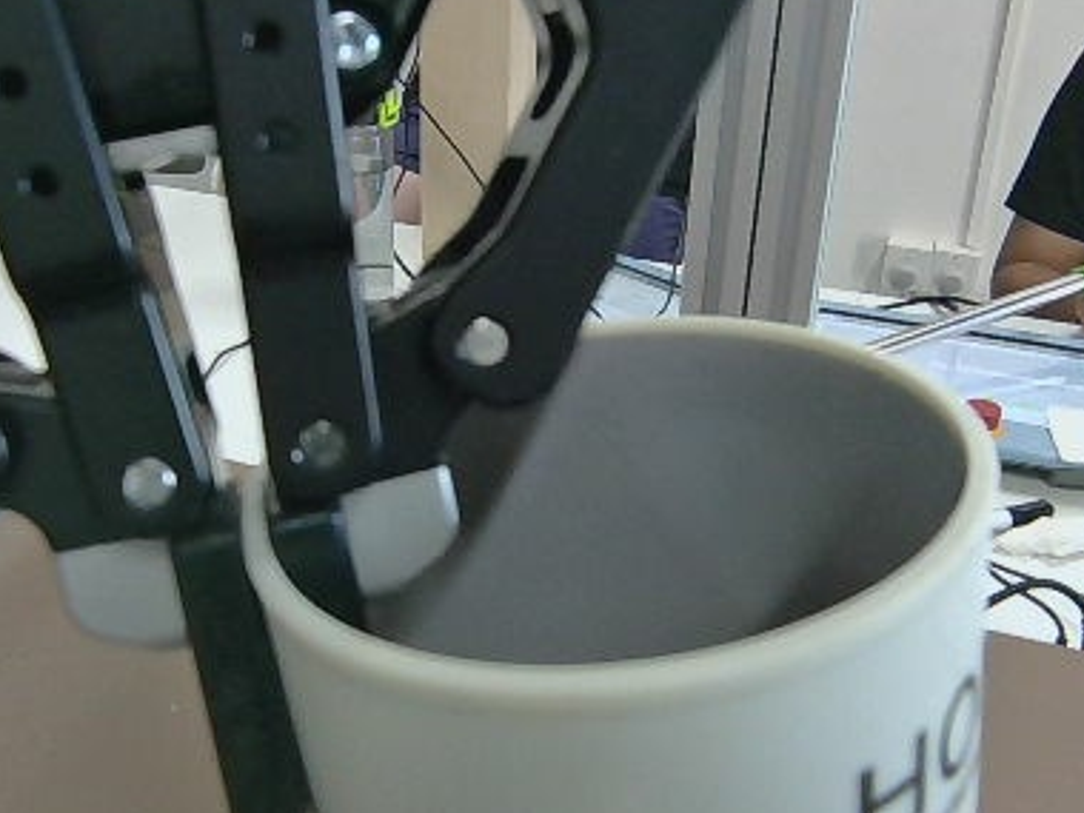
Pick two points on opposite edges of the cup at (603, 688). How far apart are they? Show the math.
Physical size ≈ 7.3 cm
Edge pixels: (289, 688), (982, 688)
Apparent size = 982 - 289 = 693 px
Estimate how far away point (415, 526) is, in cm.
15.3
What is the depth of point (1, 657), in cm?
63.2
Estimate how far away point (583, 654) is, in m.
0.201
